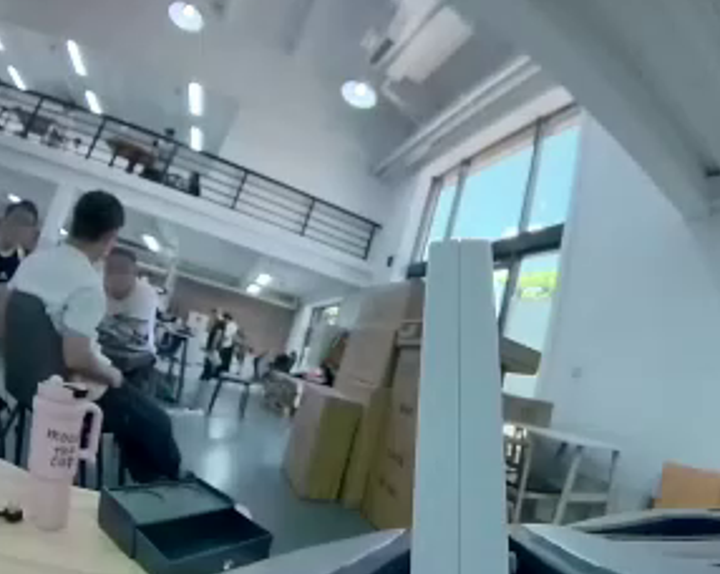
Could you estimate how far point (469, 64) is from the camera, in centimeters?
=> 487.5 cm
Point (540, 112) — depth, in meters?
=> 4.384 m
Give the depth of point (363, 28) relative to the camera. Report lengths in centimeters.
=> 533.8 cm
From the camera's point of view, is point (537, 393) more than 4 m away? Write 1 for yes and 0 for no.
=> 0
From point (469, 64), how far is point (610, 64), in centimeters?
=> 399.1 cm
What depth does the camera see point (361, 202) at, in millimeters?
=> 7025 mm
